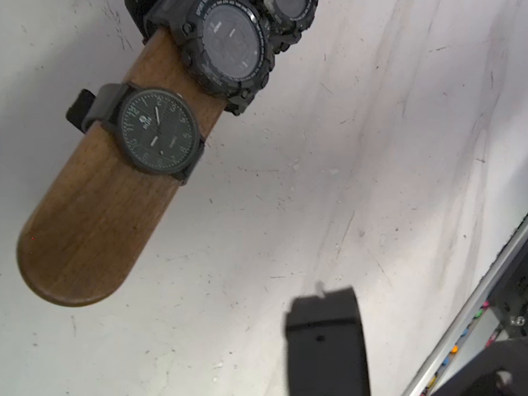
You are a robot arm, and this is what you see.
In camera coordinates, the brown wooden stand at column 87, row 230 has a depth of 18.6 cm.
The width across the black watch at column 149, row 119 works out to 3.8 cm.
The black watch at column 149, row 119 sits 19.4 cm from the camera.
